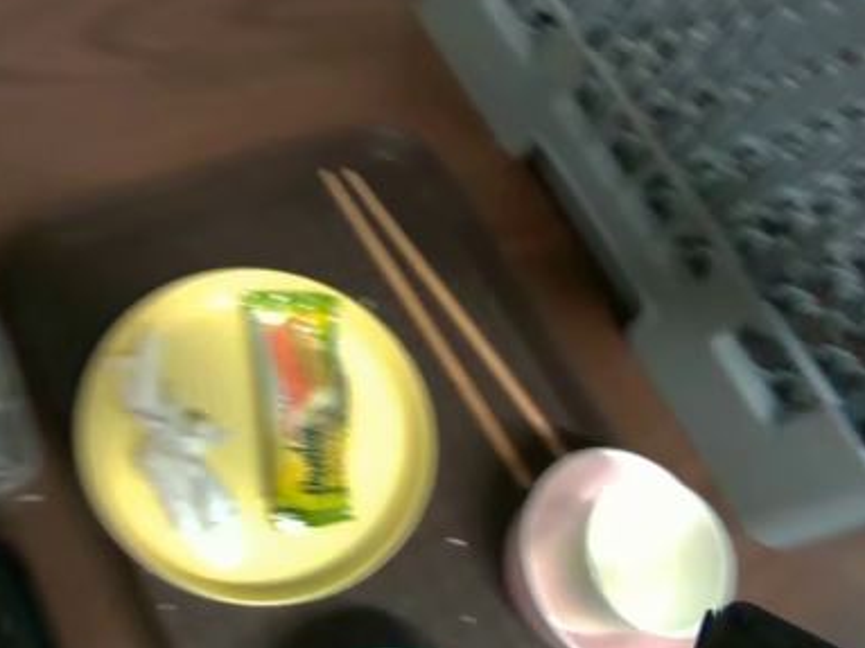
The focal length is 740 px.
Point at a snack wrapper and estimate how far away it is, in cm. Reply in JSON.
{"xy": [292, 319], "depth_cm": 42.2}
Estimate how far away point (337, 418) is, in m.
0.42
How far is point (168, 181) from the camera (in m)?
0.44
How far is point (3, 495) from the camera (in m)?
0.35
